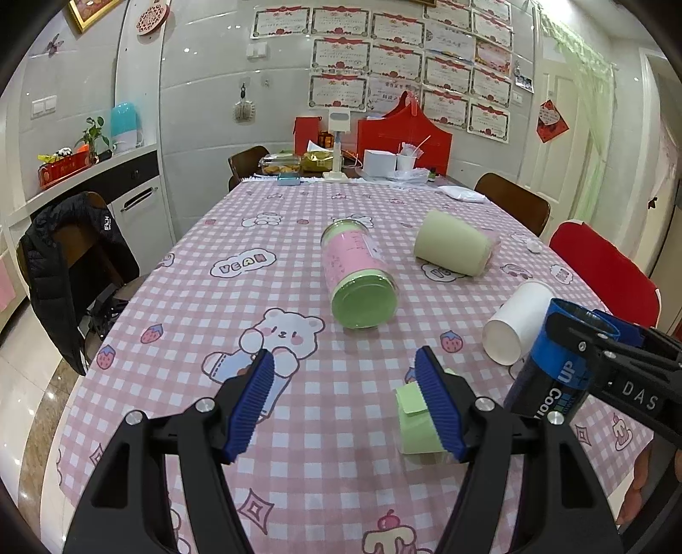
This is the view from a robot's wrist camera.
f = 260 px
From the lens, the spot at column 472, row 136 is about 113.4 centimetres away.
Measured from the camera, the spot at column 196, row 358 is 21.9 centimetres away.
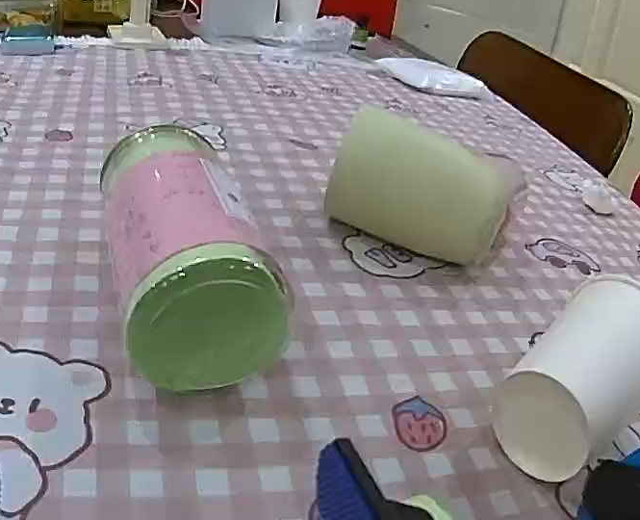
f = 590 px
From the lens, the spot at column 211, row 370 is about 23.2 centimetres away.
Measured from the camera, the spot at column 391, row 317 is 32.4 centimetres away.
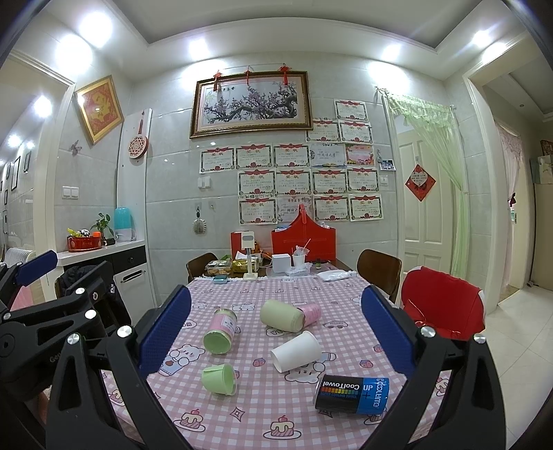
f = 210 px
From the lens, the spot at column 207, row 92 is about 152.8 centimetres away.
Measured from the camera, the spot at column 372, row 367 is 34.1 centimetres away.
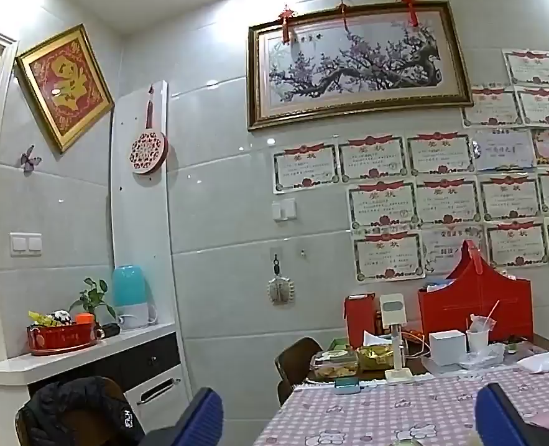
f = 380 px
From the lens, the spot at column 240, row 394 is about 161.6 centimetres away.
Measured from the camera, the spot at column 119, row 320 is 158.8 centimetres away.
